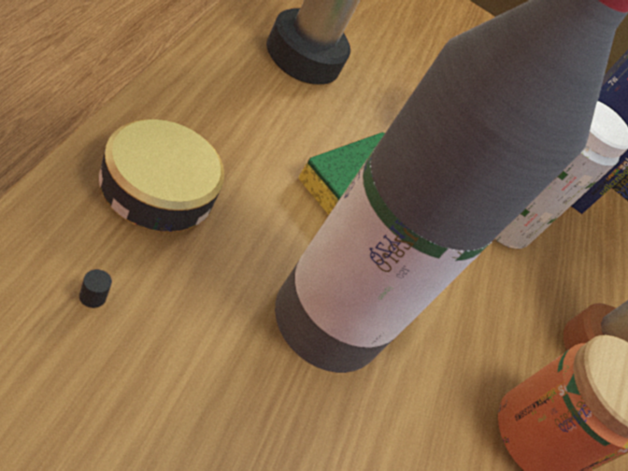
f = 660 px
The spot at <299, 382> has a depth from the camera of 45.5 centimetres.
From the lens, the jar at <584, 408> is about 42.7 centimetres away.
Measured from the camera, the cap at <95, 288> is 41.5 centimetres away.
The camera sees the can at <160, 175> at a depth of 46.9 centimetres.
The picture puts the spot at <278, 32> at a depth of 64.0 centimetres.
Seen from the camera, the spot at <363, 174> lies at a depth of 38.1 centimetres.
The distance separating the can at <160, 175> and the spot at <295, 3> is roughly 35.9 centimetres.
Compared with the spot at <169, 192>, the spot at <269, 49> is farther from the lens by 19.4 centimetres.
